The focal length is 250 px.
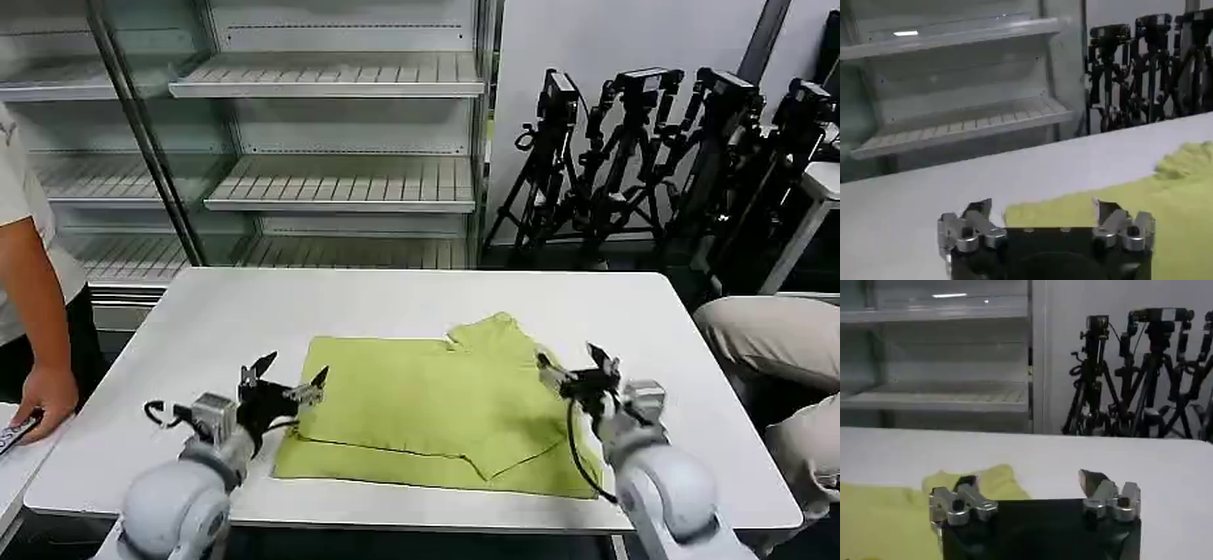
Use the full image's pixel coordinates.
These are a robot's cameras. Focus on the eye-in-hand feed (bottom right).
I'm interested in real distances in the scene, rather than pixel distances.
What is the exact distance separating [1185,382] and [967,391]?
1.128m

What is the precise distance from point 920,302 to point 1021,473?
1274 millimetres

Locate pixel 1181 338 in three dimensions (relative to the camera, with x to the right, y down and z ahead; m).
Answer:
(0.681, -0.358, 1.102)

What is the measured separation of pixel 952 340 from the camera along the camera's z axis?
1344 millimetres

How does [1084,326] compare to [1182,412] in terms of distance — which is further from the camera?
[1084,326]

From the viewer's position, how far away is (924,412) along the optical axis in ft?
4.838

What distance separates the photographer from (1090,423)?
1.023 m

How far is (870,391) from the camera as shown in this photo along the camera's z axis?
1269 mm

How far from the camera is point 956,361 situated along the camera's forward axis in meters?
1.379

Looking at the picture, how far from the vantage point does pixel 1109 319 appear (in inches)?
53.98

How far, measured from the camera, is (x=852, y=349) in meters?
1.373

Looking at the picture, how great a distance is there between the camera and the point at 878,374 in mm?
1437

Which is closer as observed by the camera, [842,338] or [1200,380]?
[1200,380]

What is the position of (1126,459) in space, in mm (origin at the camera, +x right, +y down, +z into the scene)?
(185, 72, 461)

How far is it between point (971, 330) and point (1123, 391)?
81.5cm

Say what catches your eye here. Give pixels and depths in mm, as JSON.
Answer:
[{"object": "shirt", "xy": [857, 516], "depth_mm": 328}]

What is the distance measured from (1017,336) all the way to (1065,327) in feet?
0.937

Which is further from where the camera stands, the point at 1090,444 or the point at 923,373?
the point at 923,373
